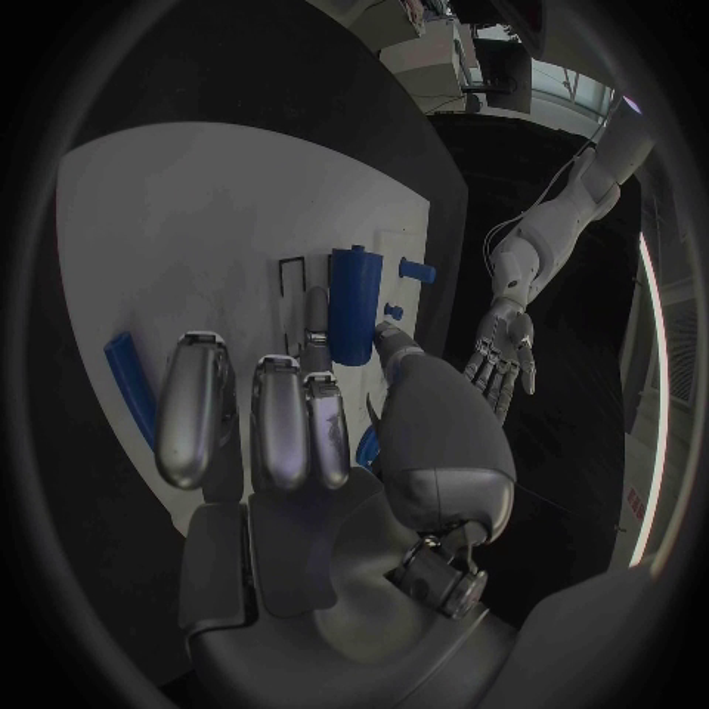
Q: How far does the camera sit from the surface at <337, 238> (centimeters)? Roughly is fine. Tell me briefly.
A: The z-distance from the camera to the surface at <337, 238> is 15 cm.
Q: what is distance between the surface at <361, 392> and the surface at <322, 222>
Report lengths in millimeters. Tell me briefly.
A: Measured point to point, the surface at <361, 392> and the surface at <322, 222> are 169 mm apart.
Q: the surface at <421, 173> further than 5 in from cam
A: Yes
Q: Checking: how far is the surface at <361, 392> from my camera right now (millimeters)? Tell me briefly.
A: The surface at <361, 392> lies at roughly 252 mm from the camera.
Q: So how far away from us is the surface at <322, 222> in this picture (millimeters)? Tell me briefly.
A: The surface at <322, 222> has a depth from the camera of 136 mm.
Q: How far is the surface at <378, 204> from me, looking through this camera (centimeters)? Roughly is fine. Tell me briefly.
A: Relative to the camera, the surface at <378, 204> sits at a depth of 18 cm.
